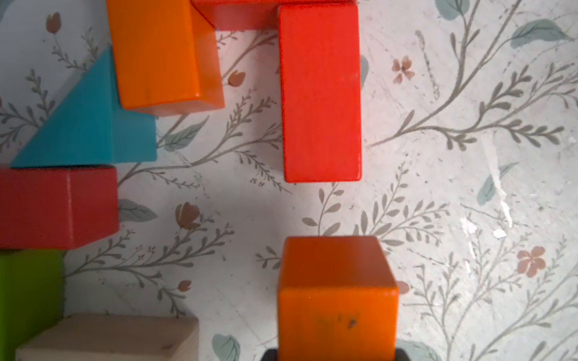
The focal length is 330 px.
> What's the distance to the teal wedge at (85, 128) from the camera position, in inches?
5.1 inches
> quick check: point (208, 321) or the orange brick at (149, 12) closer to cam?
The orange brick at (149, 12)
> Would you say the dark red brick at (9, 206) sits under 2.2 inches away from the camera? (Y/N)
N
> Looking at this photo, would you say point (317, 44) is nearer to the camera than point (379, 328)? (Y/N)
N
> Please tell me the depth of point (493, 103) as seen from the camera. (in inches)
5.4 inches
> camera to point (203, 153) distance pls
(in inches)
6.1 inches
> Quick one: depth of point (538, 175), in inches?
5.4 inches
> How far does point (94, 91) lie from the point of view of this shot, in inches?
5.1 inches
